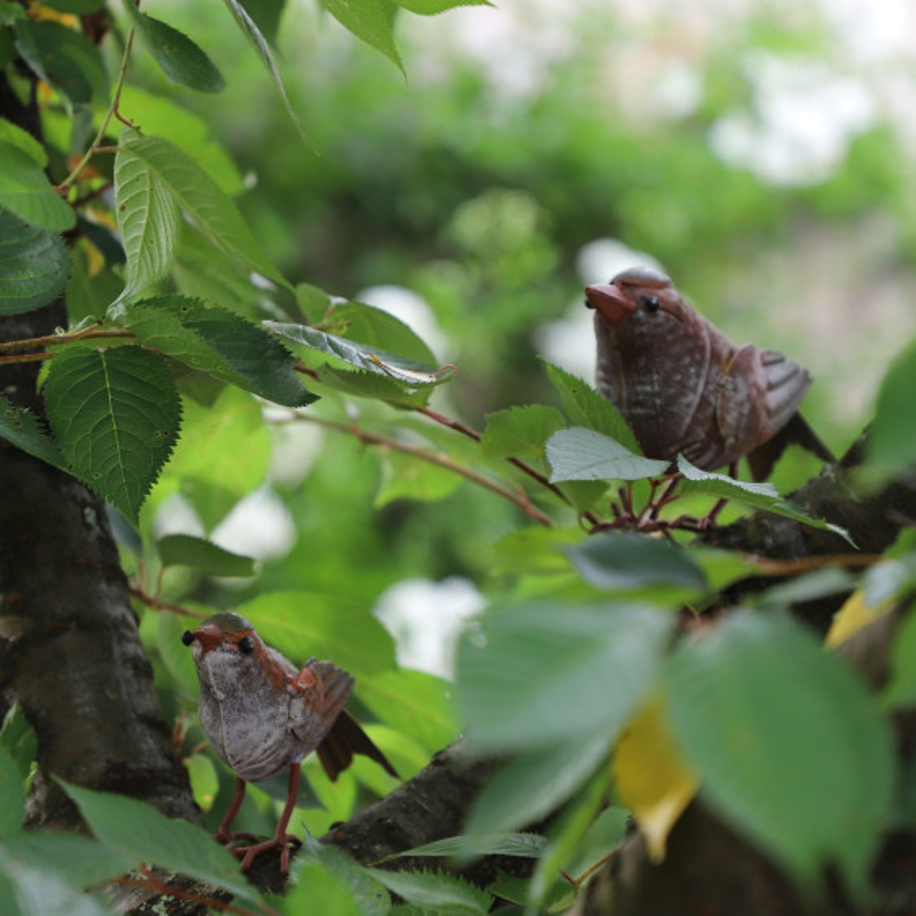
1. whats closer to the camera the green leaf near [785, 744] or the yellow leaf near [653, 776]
The green leaf, it seems.
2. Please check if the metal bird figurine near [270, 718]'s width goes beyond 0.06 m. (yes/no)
yes
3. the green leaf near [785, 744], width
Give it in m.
Maybe 0.066 m.
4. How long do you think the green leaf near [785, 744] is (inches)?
Roughly 3.9 in at its longest.
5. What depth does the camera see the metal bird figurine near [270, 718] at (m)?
Looks like 0.902 m.
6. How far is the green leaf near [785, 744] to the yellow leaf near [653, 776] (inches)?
My estimate is 4.0 in.
